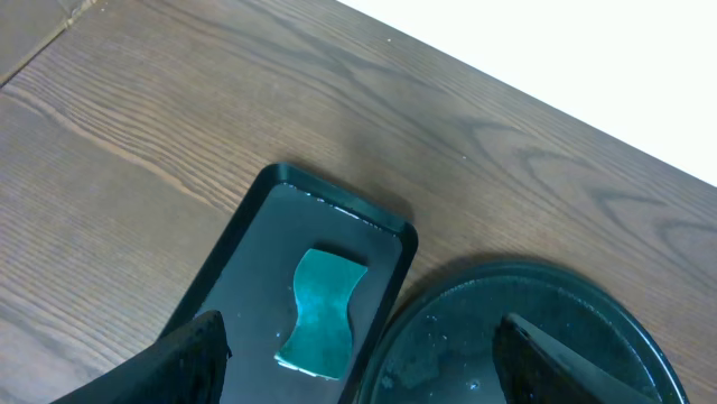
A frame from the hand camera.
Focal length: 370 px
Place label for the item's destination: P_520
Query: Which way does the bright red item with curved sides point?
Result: The item with curved sides is green, not red.
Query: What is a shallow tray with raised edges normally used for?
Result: Holding or carrying items
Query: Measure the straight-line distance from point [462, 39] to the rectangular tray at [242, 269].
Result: approximately 41.3 centimetres
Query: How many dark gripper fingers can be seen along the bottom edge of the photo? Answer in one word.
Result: Two
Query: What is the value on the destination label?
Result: P_520
